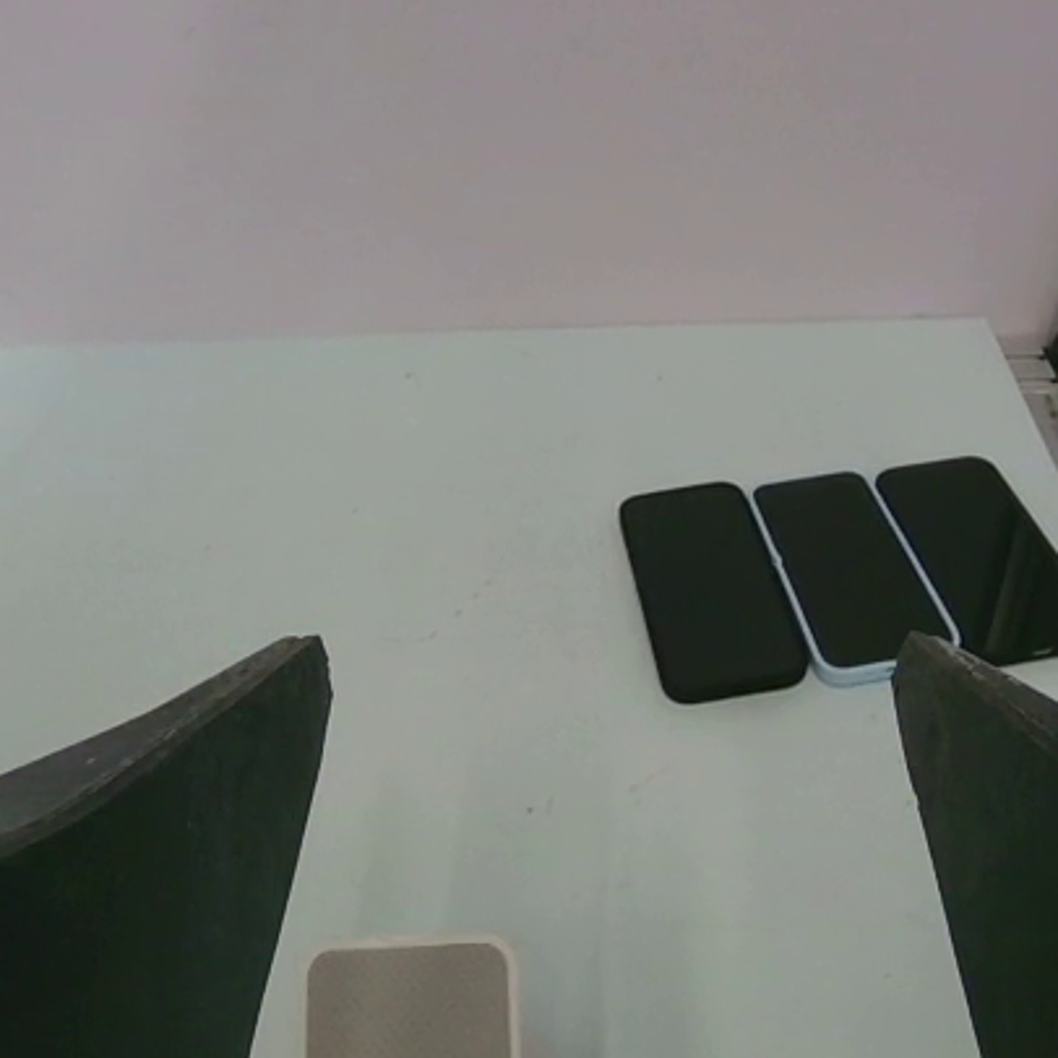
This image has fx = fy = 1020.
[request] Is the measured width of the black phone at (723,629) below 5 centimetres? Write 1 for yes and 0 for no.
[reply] 0
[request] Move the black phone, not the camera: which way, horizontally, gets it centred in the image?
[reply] Left.
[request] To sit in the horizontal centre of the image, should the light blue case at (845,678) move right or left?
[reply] Left.
